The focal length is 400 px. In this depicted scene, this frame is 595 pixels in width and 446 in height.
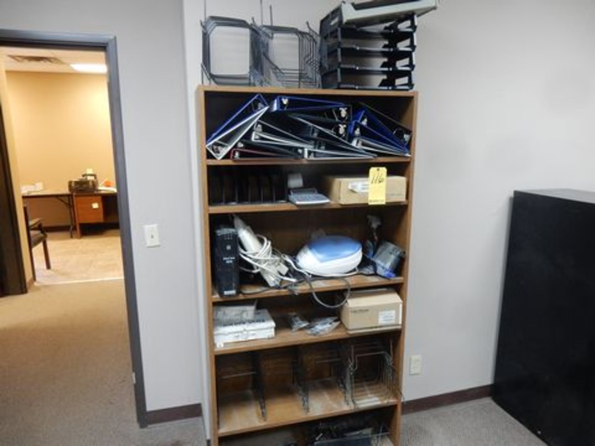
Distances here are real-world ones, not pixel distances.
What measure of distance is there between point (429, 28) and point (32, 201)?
6.32 meters

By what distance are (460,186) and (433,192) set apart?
6.6 inches

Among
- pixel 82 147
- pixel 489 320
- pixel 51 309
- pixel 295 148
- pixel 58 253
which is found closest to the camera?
pixel 295 148

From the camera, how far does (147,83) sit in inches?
73.3

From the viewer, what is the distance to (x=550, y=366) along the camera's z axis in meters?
1.98

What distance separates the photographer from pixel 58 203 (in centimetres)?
625

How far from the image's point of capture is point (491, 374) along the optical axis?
7.84ft

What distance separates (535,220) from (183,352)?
6.55 ft

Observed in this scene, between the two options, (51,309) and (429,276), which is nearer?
(429,276)

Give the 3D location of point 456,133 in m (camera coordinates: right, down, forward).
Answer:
(0.81, -0.46, 2.01)

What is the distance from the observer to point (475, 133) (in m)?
2.05

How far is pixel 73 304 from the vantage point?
3.68 meters

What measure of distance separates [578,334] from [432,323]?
2.18ft

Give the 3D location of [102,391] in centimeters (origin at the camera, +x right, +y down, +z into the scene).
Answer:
(-121, 105, 246)

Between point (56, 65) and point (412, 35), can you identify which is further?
point (56, 65)

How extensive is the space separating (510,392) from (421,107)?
5.49ft

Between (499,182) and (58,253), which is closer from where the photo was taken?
(499,182)

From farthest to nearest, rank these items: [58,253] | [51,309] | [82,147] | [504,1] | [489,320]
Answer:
[82,147], [58,253], [51,309], [489,320], [504,1]

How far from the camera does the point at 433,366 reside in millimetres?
2264

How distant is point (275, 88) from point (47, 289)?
12.2 ft

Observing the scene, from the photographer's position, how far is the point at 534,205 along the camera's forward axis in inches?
80.8

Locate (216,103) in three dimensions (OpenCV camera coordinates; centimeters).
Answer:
(-34, -51, 168)

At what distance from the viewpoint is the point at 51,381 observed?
2.56 metres
